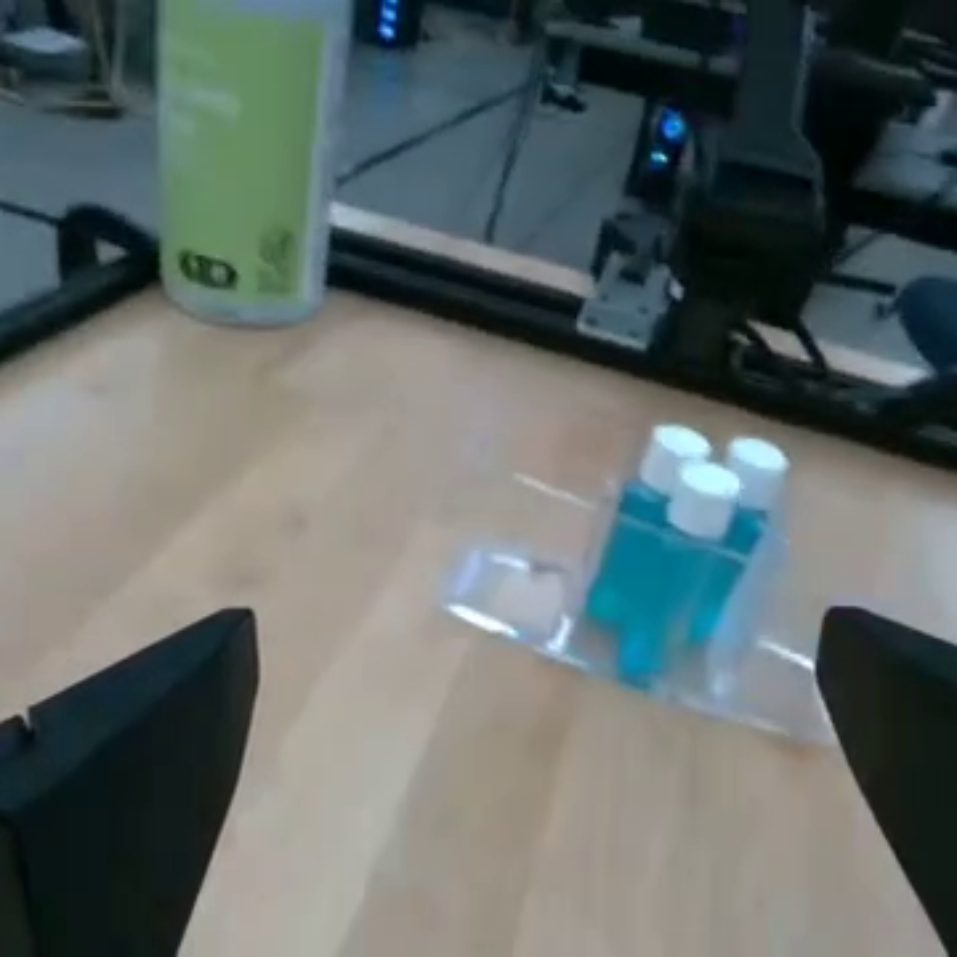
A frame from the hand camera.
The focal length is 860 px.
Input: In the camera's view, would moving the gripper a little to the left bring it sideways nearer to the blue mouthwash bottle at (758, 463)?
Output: no
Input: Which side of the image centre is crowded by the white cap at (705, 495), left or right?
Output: right
